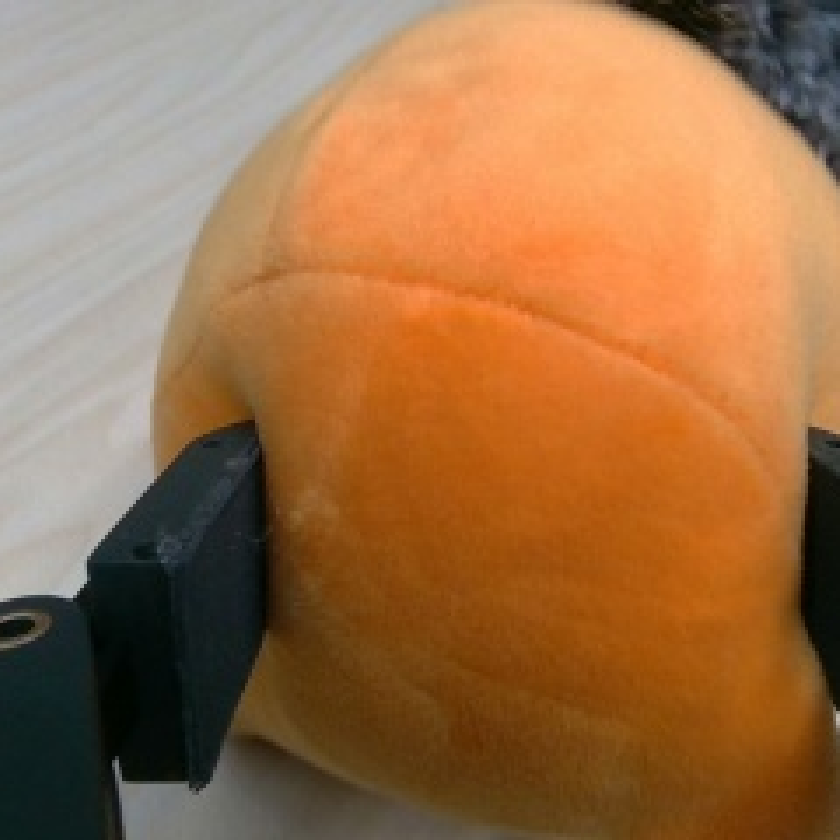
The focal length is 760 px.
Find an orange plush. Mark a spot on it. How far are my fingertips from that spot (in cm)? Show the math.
Where the fingertips would meet: at (512, 470), depth ≈ 11.4 cm
Orange plush: at (533, 306), depth ≈ 7.2 cm
Ahead = object depth − fingertip depth = 7.2 − 11.4 = -4.2 cm
Right of the fingertips ≈ -0.1 cm
Down from the fingertips ≈ -1.8 cm
Total distance = √(ahead² + right² + down²) = √((-4.2)² + (-0.1)² + (-1.8)²) = 4.6 cm
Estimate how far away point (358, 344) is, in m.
0.08
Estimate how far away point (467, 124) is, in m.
0.08
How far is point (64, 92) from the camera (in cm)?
28.6
